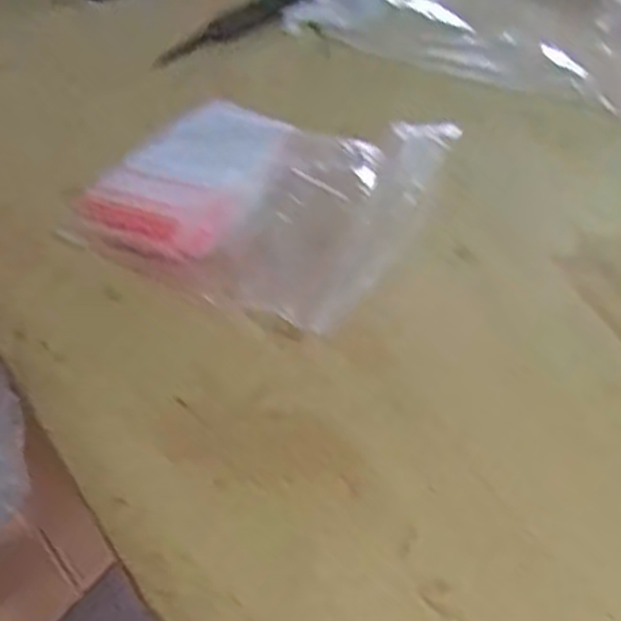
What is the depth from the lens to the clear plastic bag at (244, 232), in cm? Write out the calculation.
Edges: (75, 215), (421, 215)
Actual size across the line of sight ~ 18.8 cm
Apparent size = 421 - 75 = 346 px
Focal length ~ 910 px
Depth = focal length * actual size / apparent size = 910 * 18.8 / 346 = 49.4 cm
